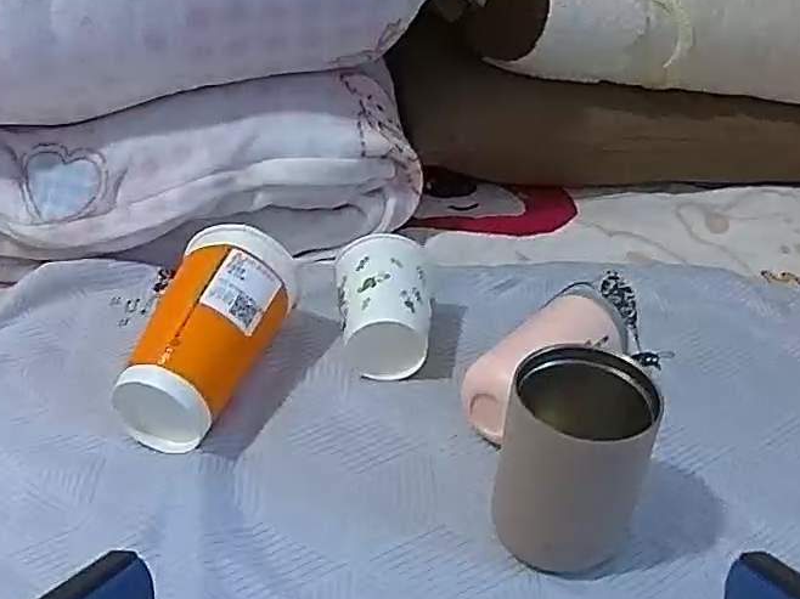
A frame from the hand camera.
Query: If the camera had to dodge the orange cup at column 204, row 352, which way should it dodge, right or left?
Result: right
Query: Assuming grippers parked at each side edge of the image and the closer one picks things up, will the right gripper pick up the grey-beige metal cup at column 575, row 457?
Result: yes
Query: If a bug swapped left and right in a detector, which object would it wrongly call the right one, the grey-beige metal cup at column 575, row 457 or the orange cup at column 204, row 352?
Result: the orange cup
